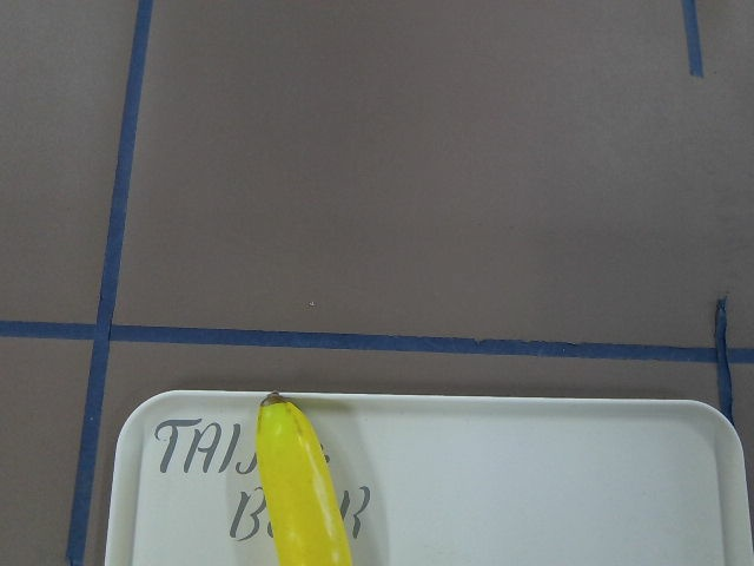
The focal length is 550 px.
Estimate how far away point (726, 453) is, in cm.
34.6
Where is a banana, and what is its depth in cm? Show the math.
Position in the image: (297, 482)
Endpoints: (263, 490), (329, 475)
Span in pixels = sqrt((329 - 263)^2 + (490 - 475)^2) = 68 px
Actual span ≈ 3.7 cm
Depth = focal length * actual span / span in pixels = 550 * 3.7 / 68 = 29.9 cm
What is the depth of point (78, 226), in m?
0.350
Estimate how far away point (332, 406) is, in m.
0.337
